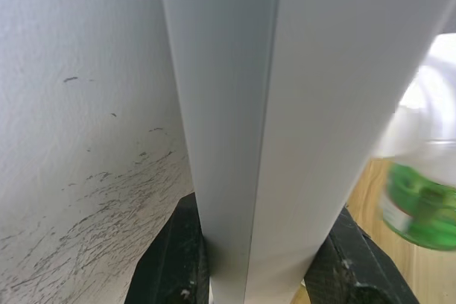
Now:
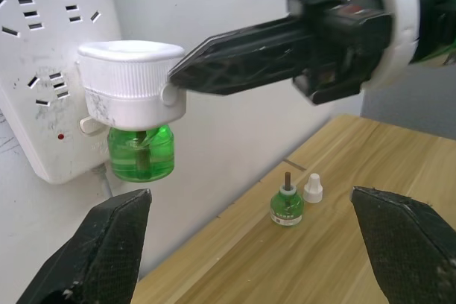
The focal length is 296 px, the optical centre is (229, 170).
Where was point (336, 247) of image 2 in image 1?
hidden
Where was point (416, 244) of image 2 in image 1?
on the gripper
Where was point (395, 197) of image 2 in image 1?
on the gripper
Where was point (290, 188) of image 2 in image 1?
hidden
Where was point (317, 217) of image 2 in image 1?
hidden
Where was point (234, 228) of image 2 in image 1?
hidden
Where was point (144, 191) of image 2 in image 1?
on the gripper
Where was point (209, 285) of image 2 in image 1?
out of view
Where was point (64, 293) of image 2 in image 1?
on the gripper
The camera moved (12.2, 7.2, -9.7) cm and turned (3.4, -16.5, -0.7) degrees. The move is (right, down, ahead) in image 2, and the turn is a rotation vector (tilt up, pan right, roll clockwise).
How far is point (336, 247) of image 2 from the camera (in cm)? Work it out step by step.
Match in image 1: hidden, so can't triangulate
Depth ≈ 38.3 cm
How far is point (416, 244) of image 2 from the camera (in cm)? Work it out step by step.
Match in image 1: it moves with the camera, so can't triangulate
Depth ≈ 6.9 cm
